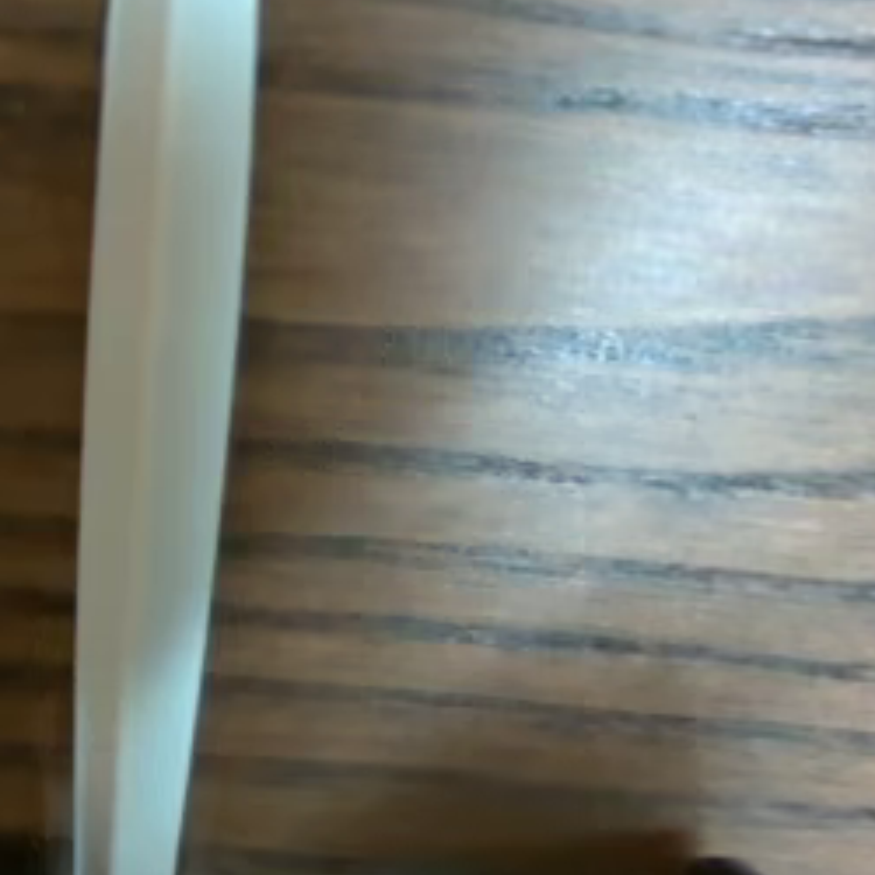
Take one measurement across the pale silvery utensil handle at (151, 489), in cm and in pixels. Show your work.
Physical size ≈ 1.1 cm
Edge pixels: (87, 485), (219, 495)
Size in the image = sqrt((219 - 87)^2 + (495 - 485)^2) = 132 px
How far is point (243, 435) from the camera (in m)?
0.092
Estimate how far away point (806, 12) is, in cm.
8.6
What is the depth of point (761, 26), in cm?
8.6
